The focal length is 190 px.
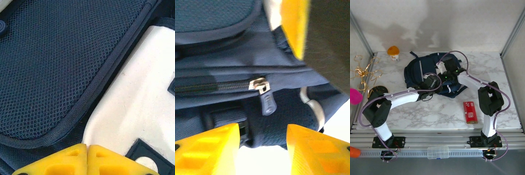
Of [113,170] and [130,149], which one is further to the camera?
[130,149]

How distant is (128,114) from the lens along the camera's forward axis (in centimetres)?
11.4

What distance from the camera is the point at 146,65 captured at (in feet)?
0.396

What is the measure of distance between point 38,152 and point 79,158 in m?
0.048

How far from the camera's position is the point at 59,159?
74 millimetres

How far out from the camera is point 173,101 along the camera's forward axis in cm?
11.9

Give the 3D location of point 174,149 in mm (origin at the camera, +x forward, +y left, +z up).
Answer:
(116, -54, -38)

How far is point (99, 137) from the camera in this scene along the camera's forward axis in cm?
10.7

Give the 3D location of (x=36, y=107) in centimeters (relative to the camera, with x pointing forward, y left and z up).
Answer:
(10.5, 2.8, -1.1)

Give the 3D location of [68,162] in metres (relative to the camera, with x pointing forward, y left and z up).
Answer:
(0.072, 0.007, -0.029)

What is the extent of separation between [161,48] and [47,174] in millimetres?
102

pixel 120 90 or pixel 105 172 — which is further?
pixel 120 90

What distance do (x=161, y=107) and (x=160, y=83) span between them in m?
0.015

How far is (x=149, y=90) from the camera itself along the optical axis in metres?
0.119

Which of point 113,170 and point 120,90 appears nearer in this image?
point 113,170

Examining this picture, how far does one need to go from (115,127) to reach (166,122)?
0.108 ft

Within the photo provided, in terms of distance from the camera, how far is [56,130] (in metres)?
0.100

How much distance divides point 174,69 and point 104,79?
0.049 m

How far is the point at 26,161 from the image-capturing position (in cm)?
11.3

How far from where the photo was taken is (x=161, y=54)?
0.123 m
